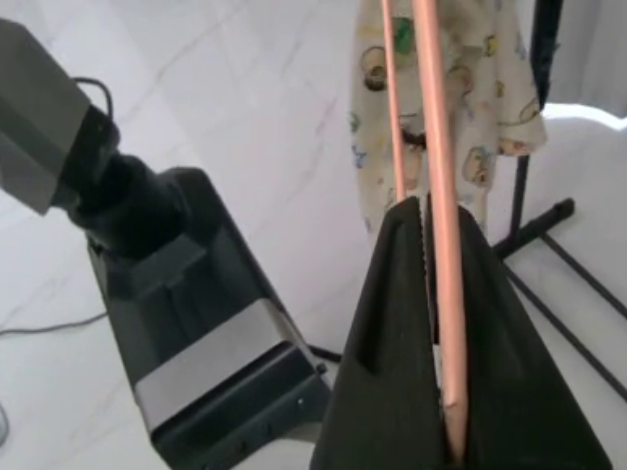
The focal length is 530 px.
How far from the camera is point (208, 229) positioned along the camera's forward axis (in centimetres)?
55.3

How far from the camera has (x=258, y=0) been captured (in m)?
2.09

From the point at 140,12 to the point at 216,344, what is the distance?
2139 millimetres

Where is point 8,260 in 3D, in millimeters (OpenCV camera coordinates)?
(-852, 70, 1588)

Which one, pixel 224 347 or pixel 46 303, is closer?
pixel 224 347

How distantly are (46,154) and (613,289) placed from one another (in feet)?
3.93

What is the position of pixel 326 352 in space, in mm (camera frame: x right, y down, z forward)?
(34, 271, 1227)

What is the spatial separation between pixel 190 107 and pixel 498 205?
3.530 feet

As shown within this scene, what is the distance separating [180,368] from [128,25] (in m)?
2.08

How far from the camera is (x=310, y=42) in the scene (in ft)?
6.17

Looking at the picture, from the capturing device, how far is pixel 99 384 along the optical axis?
129.0 centimetres

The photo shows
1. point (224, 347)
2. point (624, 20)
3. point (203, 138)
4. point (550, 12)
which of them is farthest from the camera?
point (203, 138)

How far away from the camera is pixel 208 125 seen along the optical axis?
1758 mm

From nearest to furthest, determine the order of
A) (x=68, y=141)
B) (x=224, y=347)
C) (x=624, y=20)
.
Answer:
(x=68, y=141), (x=224, y=347), (x=624, y=20)

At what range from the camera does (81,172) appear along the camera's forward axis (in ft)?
1.42

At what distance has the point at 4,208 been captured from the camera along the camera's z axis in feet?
5.65

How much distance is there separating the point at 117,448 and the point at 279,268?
541 mm

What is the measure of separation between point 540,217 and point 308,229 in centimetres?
61.1

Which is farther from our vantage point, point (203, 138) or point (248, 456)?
point (203, 138)

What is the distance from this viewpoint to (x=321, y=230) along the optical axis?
4.689 ft

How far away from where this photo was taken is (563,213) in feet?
4.19

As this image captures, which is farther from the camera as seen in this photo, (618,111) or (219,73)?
(219,73)

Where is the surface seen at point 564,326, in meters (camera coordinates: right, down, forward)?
(0.574, 0.210, 1.137)
